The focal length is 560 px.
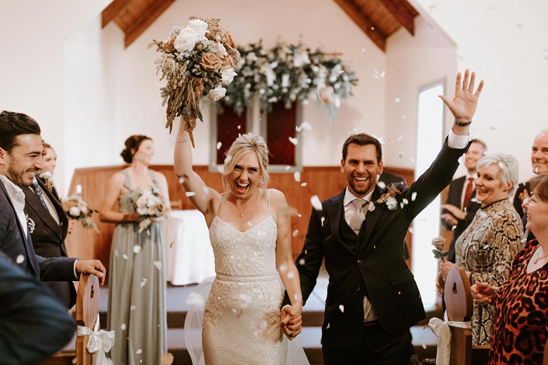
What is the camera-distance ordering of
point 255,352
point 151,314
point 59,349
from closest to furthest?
1. point 59,349
2. point 255,352
3. point 151,314

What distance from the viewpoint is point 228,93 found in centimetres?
758

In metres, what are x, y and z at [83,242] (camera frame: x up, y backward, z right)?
(-0.63, -5.94, -2.01)

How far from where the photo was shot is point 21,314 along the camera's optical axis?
1061mm

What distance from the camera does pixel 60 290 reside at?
10.2ft

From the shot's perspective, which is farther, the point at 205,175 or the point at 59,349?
the point at 205,175

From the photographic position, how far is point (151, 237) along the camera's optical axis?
177 inches

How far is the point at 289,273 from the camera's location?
8.32ft

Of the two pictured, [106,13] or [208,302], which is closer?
[208,302]

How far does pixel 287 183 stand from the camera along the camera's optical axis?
27.8 feet

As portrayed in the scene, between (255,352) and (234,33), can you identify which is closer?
(255,352)

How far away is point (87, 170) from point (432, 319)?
457 cm

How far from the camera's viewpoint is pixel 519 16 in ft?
15.3

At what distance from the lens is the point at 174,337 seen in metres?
5.07

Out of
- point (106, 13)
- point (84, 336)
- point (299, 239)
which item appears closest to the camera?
point (84, 336)

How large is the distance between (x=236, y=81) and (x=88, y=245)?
2.90 meters

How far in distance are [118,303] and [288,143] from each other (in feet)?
15.4

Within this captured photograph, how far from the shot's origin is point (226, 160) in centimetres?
256

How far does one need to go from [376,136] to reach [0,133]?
21.3 feet

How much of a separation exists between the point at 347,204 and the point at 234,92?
5.18 metres

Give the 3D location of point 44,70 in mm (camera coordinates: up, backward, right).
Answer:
(965, -4844, -1972)

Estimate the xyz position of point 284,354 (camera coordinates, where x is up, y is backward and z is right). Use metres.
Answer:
(-0.77, -2.50, 0.05)

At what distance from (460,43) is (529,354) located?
340cm
